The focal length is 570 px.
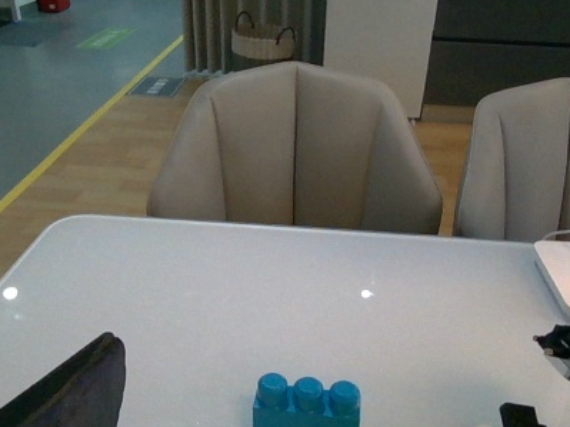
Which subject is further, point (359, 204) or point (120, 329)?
point (359, 204)

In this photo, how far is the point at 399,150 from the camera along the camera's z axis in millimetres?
920

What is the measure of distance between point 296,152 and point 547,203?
42.9 cm

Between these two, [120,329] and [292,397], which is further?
[120,329]

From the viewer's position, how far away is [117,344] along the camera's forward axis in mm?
98

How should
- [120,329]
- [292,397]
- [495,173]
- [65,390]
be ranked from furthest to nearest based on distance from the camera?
[495,173]
[120,329]
[292,397]
[65,390]

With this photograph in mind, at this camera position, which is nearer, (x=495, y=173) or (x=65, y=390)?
(x=65, y=390)

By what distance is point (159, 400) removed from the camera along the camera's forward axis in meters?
0.553

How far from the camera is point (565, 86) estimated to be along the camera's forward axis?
94.8cm

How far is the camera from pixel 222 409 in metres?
0.544

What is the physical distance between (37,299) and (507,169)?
2.373 ft

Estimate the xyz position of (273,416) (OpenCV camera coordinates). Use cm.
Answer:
(-1.0, 17.7, 49.1)

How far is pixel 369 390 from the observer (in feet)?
1.862

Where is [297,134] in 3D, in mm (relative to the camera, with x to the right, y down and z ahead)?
(22, -131, 963)

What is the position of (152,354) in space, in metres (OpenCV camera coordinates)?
(-0.143, 0.153, 0.615)

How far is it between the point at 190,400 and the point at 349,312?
22.8 cm

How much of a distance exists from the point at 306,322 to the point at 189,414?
18.9 centimetres

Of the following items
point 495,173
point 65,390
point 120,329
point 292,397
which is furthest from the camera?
point 495,173

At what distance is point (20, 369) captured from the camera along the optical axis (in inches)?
23.39

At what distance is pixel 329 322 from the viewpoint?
67.2cm

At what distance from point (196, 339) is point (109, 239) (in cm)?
26.5

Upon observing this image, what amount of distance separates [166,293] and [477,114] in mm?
580

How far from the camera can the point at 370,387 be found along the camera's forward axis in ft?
1.875
